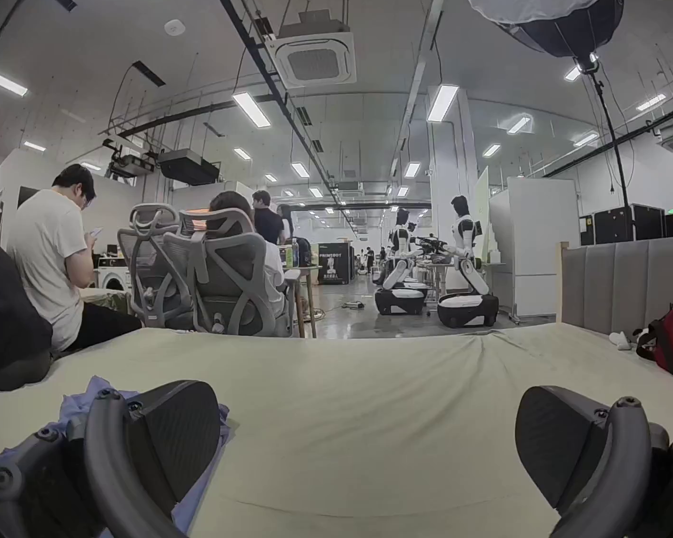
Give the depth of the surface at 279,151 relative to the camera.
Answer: roughly 7.33 m
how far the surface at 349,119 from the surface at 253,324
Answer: roughly 6.98 m
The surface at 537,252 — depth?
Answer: roughly 2.59 m
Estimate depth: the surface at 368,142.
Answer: roughly 7.43 m
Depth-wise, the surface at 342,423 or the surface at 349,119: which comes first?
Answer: the surface at 342,423
